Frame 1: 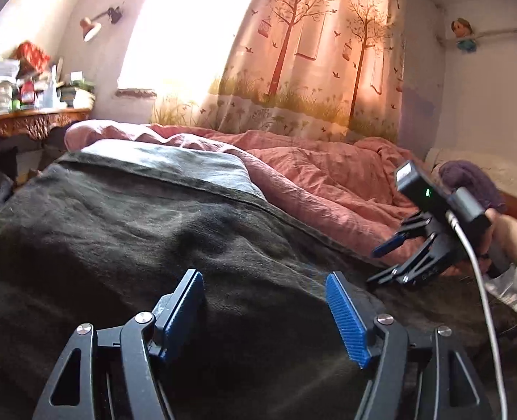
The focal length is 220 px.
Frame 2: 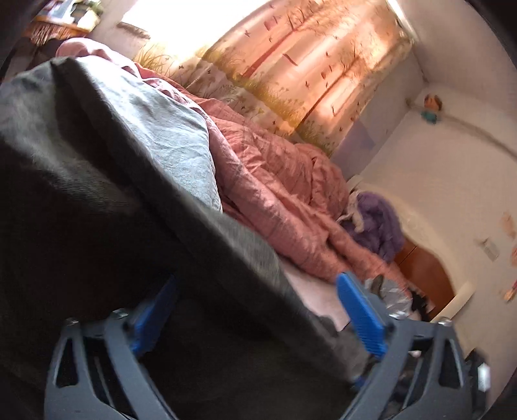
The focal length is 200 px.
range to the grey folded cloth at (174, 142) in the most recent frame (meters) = 0.174
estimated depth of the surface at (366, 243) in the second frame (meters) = 0.793
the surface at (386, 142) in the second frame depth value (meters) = 1.562
